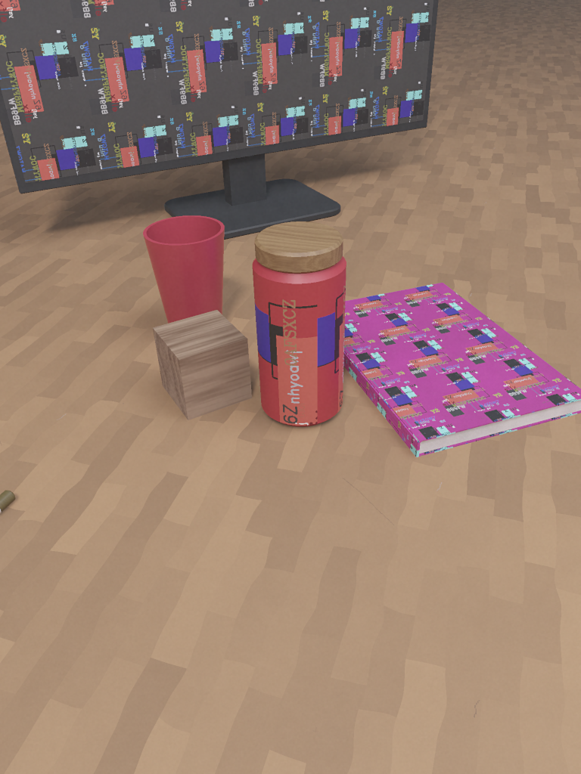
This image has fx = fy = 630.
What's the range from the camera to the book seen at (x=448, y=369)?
535 mm.

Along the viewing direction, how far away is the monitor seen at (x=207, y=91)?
801 mm.

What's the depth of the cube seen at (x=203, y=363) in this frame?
492 mm.

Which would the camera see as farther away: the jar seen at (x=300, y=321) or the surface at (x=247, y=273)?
The surface at (x=247, y=273).

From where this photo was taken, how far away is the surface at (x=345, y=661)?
336 mm.

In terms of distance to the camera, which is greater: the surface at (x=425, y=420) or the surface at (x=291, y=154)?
The surface at (x=291, y=154).

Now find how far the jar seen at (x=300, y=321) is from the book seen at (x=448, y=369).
161 mm.

